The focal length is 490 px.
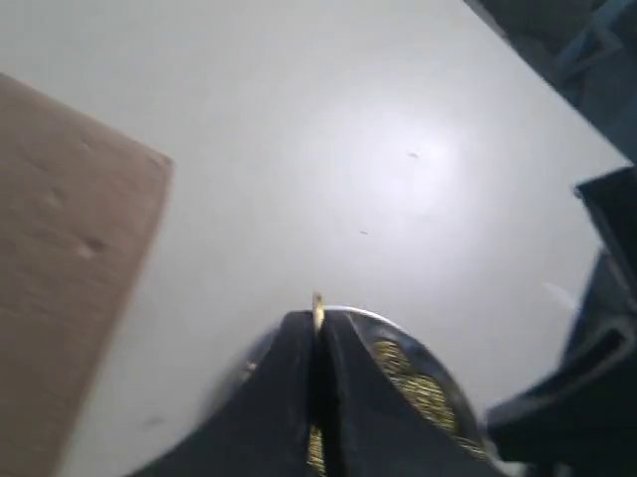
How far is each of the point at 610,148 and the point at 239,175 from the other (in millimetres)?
620

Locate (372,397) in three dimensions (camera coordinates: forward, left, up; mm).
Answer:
(79, -9, -29)

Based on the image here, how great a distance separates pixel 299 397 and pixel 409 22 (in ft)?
2.246

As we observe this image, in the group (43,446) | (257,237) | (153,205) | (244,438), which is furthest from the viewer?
(257,237)

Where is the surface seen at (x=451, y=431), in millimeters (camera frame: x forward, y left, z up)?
(366, -100, -160)

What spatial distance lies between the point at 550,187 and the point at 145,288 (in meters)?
0.510

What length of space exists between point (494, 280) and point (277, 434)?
45.7 cm

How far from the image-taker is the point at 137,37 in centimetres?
44.1

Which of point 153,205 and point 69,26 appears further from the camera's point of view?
point 69,26

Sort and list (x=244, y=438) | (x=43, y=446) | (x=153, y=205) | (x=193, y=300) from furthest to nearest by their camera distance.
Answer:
(x=193, y=300) → (x=153, y=205) → (x=43, y=446) → (x=244, y=438)

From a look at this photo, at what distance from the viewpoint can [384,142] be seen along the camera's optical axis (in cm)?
52.3

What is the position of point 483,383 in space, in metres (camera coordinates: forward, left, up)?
(0.414, -0.140, -0.140)

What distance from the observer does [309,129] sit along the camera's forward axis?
0.480 metres

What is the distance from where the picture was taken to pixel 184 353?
1.049 feet

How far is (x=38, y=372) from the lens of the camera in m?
0.188

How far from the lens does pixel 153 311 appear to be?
324 mm

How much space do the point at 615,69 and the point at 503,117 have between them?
188.6 centimetres

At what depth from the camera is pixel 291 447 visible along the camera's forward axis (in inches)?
2.53

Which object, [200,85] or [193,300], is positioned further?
[200,85]

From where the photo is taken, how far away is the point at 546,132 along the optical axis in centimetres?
69.3

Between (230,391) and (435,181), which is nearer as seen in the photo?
(230,391)

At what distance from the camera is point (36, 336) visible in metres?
0.193

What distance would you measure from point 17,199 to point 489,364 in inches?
14.79
